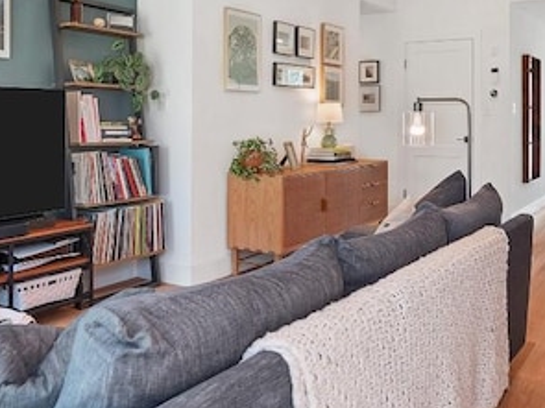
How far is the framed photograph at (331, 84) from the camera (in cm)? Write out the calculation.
Endpoints: (331, 65), (331, 102)
Real span ~ 32.0 cm
Span in the image = 102 - 65 = 37 px
Focal length ~ 640 px
Distance = focal length * real span / span in the image = 640 * 32.0 / 37 = 553.5 cm
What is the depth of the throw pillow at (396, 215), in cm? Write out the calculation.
Endpoints: (379, 232), (417, 197)
Real span ~ 21.9 cm
Span in the image = sqrt((417 - 379)**2 + (232 - 197)**2) = 52 px
Distance = focal length * real span / span in the image = 640 * 21.9 / 52 = 269.5 cm
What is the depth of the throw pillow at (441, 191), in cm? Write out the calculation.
Endpoints: (417, 204), (462, 171)
Real span ~ 25.0 cm
Span in the image = sqrt((462 - 417)**2 + (204 - 171)**2) = 56 px
Distance = focal length * real span / span in the image = 640 * 25.0 / 56 = 285.7 cm
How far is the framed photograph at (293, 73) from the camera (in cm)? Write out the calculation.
Endpoints: (272, 74), (314, 76)
Real span ~ 34.5 cm
Span in the image = sqrt((314 - 272)**2 + (76 - 74)**2) = 42 px
Distance = focal length * real span / span in the image = 640 * 34.5 / 42 = 525.7 cm
